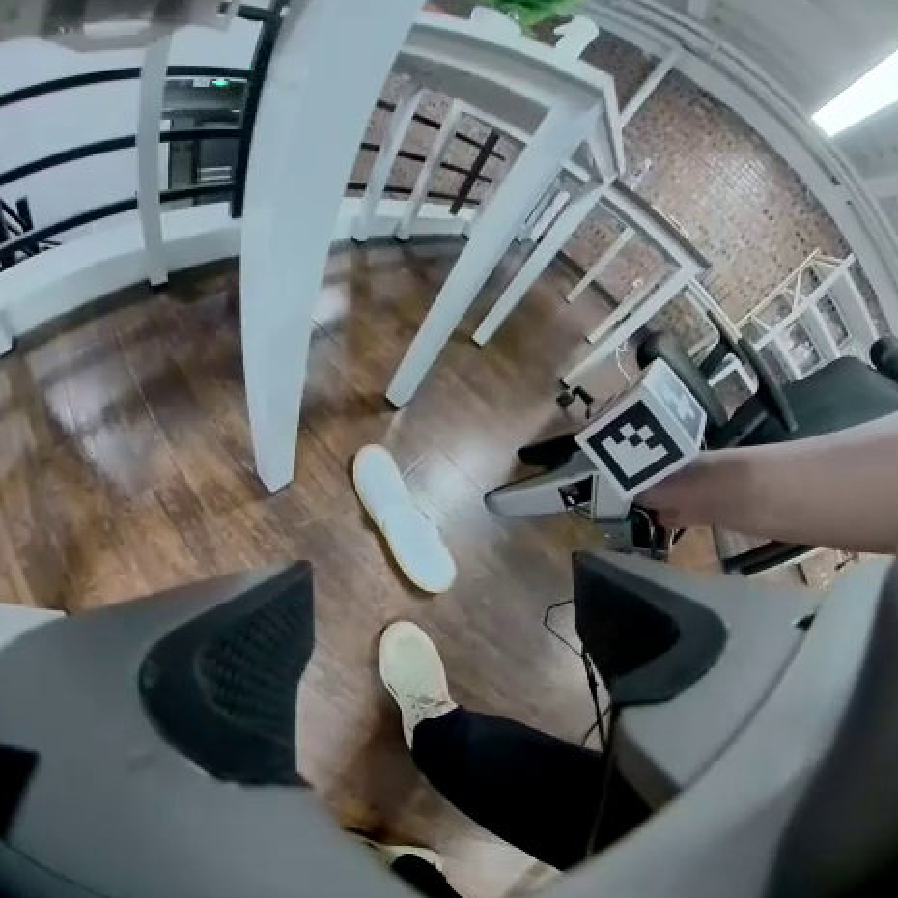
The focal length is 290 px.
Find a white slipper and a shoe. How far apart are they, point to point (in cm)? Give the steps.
White slipper: pixel (414, 539), depth ≈ 62.2 cm
Shoe: pixel (408, 663), depth ≈ 44.9 cm
Difference in the image plane ≈ 18.7 cm
Depth difference = 62.2 − 44.9 = 17.3 cm
Distance = √(difference in the image plane² + depth difference²) = √(18.7² + 17.3²) = 25.5 cm
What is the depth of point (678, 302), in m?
2.475
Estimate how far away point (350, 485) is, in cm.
62.9
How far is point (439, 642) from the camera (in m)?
0.520
